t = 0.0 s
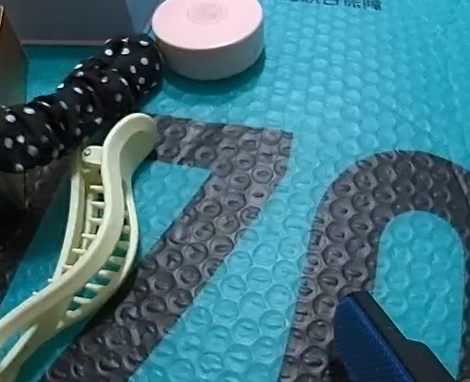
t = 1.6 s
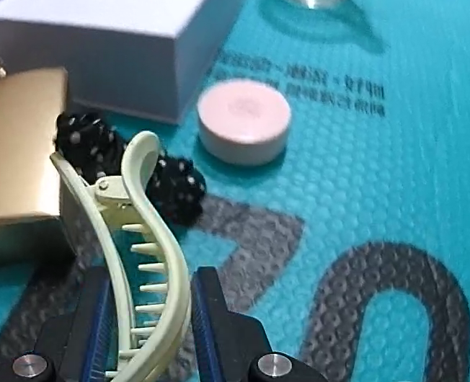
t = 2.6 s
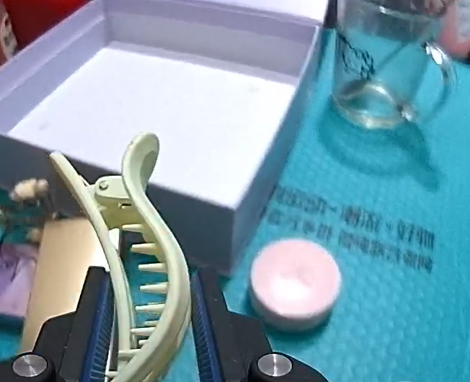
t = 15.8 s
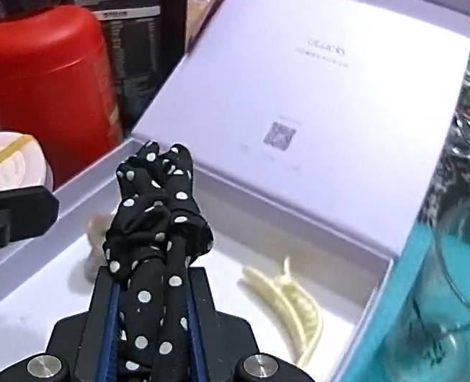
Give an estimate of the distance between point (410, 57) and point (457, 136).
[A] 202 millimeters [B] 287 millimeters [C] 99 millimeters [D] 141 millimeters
A
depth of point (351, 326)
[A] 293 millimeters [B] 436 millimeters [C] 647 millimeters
A
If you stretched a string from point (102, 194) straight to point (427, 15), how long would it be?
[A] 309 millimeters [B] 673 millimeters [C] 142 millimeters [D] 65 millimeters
A
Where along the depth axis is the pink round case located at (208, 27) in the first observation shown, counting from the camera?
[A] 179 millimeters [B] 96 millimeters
A
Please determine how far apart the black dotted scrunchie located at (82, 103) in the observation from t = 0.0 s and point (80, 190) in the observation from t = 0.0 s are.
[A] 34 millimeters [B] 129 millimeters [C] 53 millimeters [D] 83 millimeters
A
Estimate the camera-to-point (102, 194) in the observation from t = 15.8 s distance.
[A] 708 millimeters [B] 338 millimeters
B
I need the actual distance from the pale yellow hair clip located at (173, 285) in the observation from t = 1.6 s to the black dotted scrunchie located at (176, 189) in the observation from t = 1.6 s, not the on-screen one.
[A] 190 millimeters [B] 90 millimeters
B
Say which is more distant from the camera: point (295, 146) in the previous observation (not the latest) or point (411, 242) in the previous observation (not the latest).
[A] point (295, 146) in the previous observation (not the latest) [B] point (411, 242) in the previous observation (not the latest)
A
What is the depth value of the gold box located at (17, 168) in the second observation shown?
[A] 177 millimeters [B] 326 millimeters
A
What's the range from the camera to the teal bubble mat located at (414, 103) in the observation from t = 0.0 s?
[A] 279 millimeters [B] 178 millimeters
B
